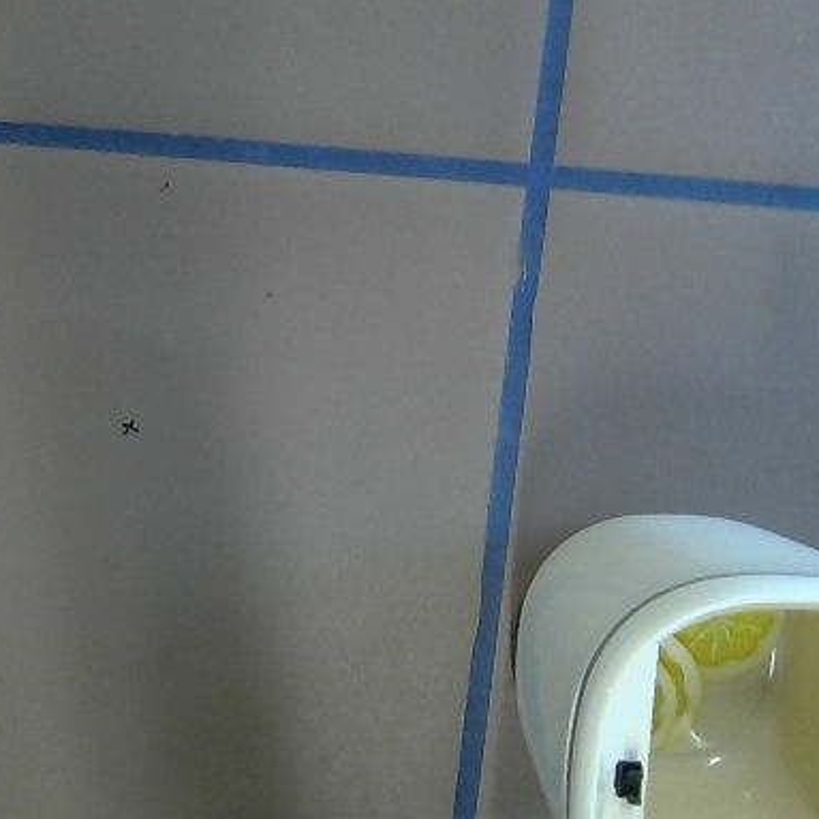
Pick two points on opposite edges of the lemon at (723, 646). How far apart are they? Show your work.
Actual size ≈ 3.9 cm
Opposite edges: (688, 653), (776, 636)
Apparent size = √((776 − 688)² + (653 − 636)²) = 90 px
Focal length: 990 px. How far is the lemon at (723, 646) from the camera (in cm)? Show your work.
Depth = focal length × actual size ÷ apparent size = 990 × 3.9 ÷ 90 = 42.9 cm
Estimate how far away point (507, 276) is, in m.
0.424
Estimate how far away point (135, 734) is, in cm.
45.2
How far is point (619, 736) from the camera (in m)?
0.306
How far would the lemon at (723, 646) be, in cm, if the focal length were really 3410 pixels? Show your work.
Depth = focal length × actual size ÷ apparent size = 3410 × 3.9 ÷ 90 = 147.8 cm
